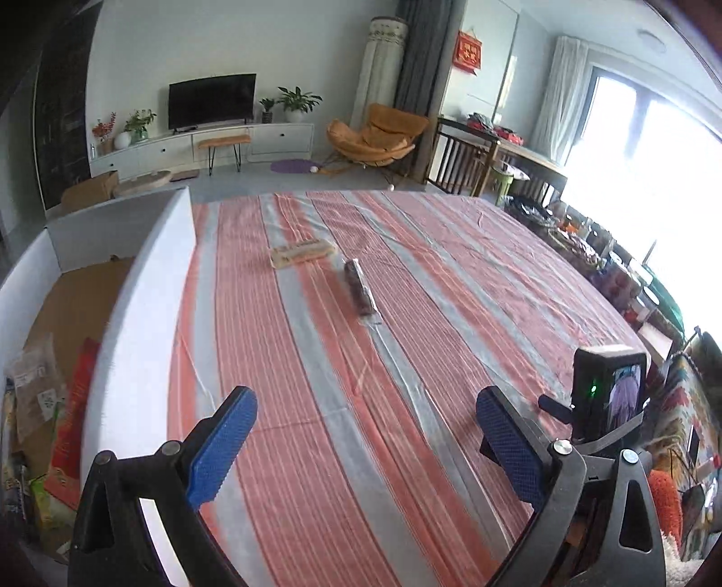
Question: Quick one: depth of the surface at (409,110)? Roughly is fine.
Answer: 2.2 meters

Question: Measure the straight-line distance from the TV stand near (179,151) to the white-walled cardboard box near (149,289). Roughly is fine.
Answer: 2.7 meters

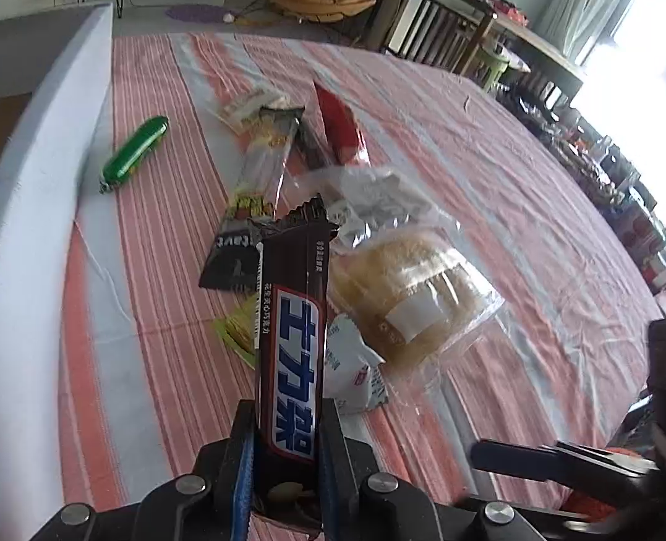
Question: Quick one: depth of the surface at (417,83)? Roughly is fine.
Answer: 0.6 meters

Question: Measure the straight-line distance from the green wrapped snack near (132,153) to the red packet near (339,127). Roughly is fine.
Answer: 0.2 meters

